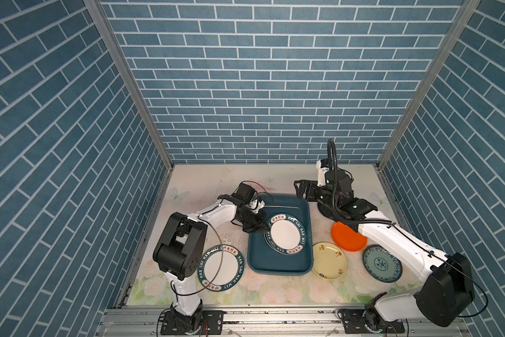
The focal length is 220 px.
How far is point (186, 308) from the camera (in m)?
0.614
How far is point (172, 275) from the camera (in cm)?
53.0
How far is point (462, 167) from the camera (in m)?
0.752
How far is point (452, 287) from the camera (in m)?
0.417
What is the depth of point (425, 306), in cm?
45.4
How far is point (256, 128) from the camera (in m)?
1.115
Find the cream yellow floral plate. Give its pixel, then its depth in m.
(330, 261), 0.890 m
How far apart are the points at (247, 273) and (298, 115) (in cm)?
73.1
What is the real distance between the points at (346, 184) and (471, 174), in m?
0.464
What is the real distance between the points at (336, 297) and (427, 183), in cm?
59.7
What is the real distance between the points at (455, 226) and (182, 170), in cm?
125.0
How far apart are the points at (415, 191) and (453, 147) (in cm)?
26.3
